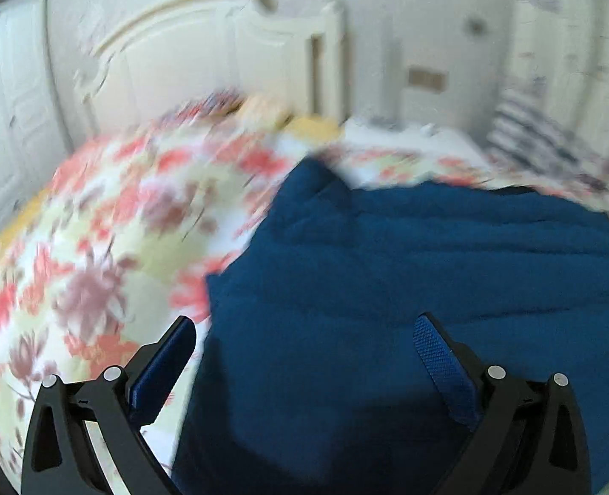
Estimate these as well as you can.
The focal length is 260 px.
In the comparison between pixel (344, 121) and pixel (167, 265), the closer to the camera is pixel (167, 265).
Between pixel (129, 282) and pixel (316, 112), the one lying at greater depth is pixel (316, 112).
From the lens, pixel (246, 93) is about 98.7 cm away.
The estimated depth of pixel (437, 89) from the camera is 85.6 cm.
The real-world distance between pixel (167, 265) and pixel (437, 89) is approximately 116.3 cm.
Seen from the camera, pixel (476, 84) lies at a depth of 78.1 cm.
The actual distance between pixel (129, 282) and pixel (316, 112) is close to 105.6 cm.
